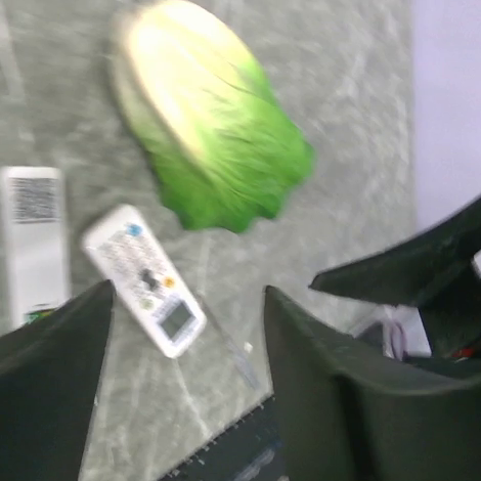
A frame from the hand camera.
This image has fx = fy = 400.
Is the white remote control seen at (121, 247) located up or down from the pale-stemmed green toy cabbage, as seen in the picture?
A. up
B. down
B
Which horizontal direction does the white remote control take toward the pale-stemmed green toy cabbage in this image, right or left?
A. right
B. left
A
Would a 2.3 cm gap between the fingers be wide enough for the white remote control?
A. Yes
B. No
B
